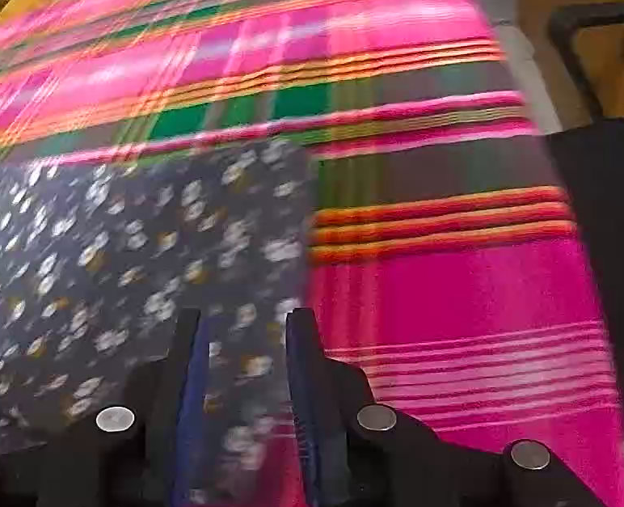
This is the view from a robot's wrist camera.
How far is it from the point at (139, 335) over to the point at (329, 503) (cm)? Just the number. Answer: 12.2
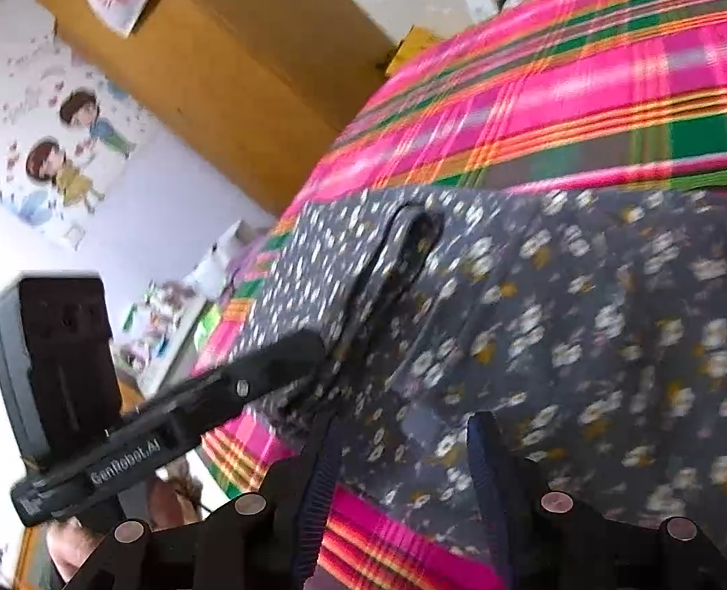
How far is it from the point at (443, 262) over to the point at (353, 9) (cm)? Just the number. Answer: 161.7
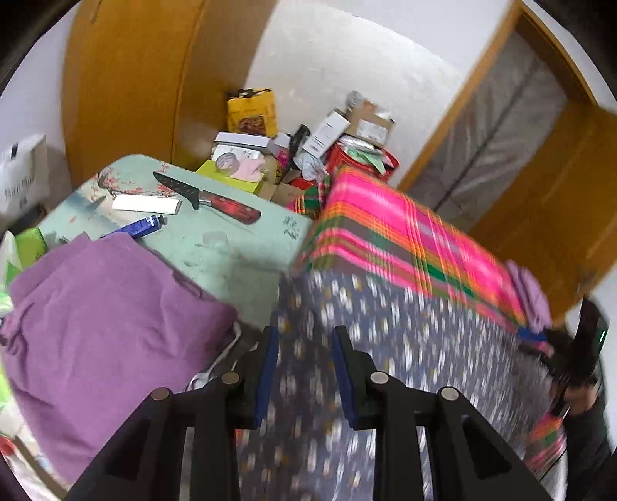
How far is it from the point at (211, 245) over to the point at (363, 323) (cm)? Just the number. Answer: 26.2
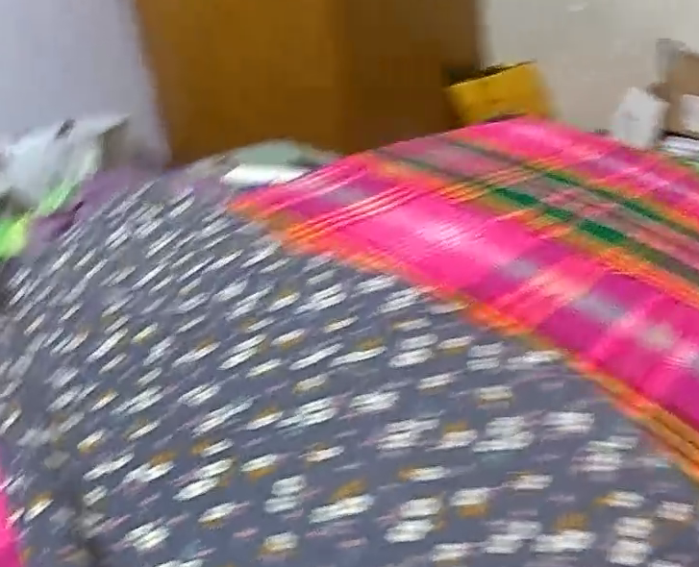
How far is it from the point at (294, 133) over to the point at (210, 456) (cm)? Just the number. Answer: 120.0
